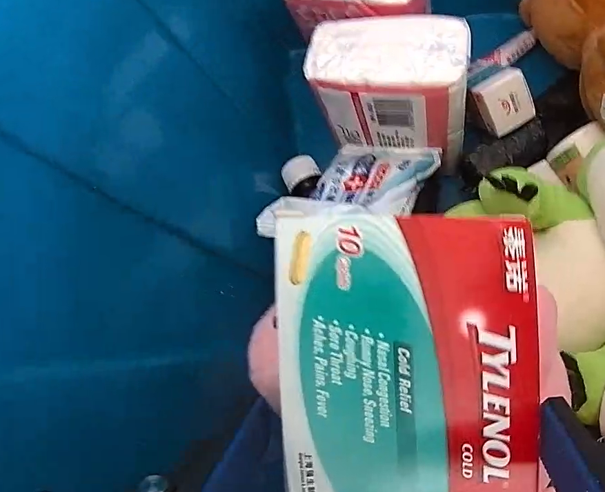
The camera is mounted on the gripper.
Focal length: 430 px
the depth at the Tylenol box located at (408, 395) (centimeters)? Digits only.
=> 10
As seen in the photo, which lies farther from the camera: the spot at (590, 453) or the spot at (506, 385)?
=> spot at (506, 385)
How far would I have to move to get from the Tylenol box located at (408, 395) to the spot at (506, 385) in a straight line (centimeters)? Digits only.
=> 3
